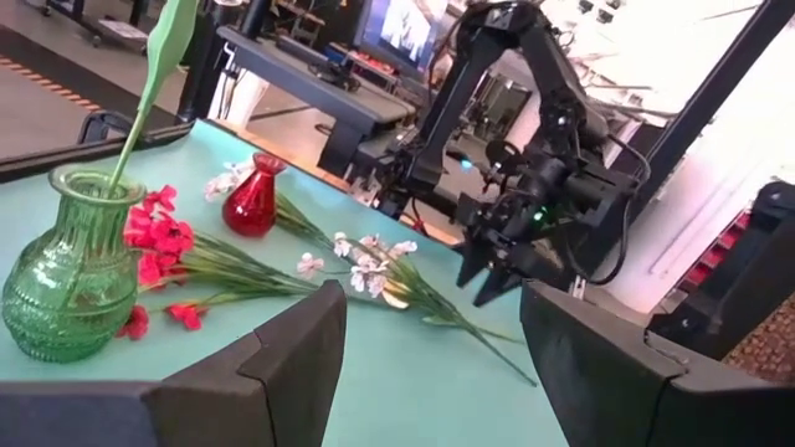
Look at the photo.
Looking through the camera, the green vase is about 252 mm away.
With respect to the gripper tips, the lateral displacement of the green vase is 221 mm to the left.
